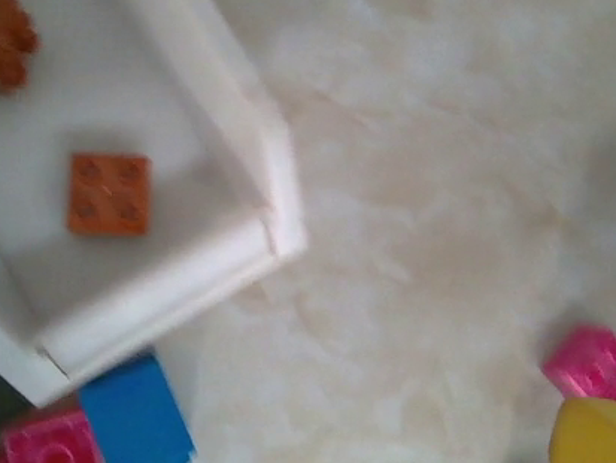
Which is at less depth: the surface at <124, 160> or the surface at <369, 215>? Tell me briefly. The closer one is the surface at <124, 160>.
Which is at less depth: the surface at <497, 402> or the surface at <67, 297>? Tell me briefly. The closer one is the surface at <67, 297>.
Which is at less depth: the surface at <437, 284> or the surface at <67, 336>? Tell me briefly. The closer one is the surface at <67, 336>.
